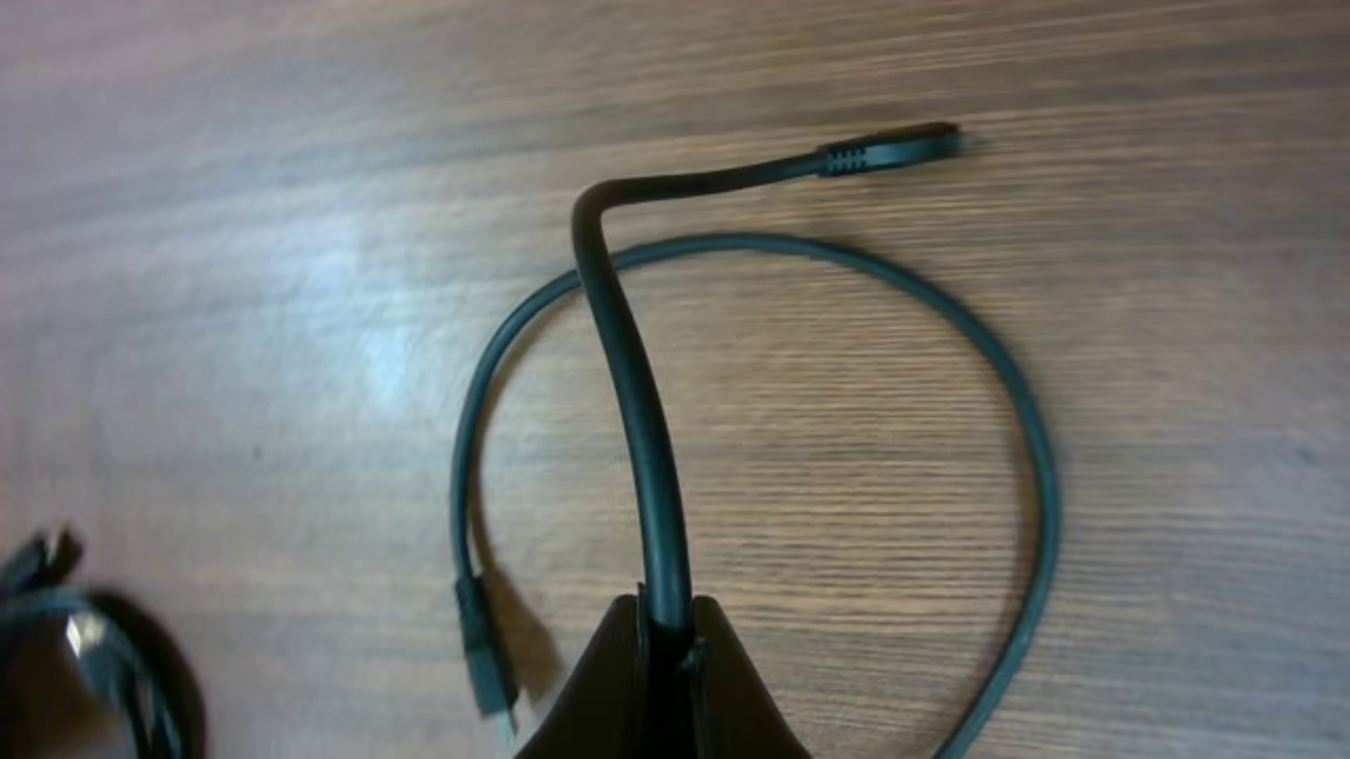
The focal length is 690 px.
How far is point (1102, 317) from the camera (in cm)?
18.9
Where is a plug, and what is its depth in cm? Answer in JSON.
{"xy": [920, 144], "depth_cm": 19.4}
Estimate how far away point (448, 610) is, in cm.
23.0
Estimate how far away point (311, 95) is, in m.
0.239
